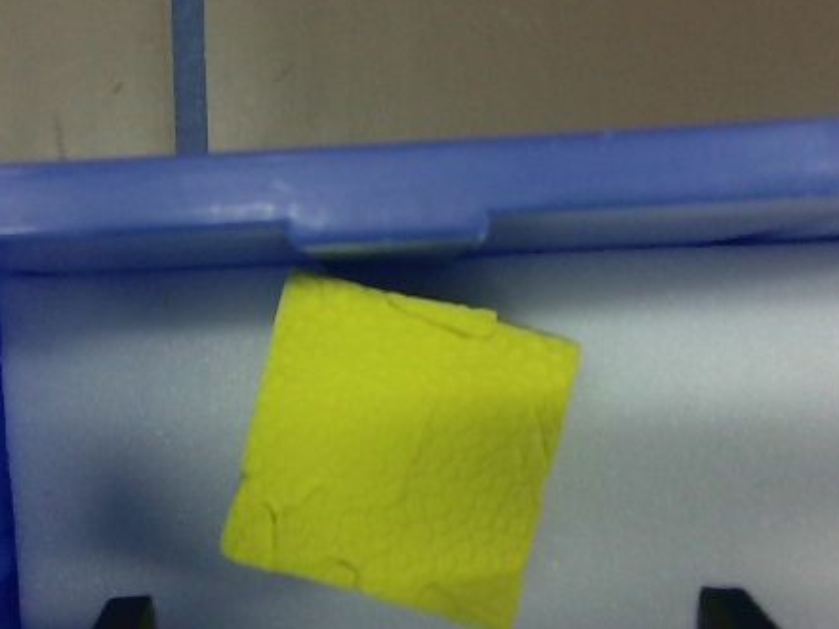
Query: Can you estimate how wide the yellow block actually is? A rough figure will do.
Result: 6 centimetres
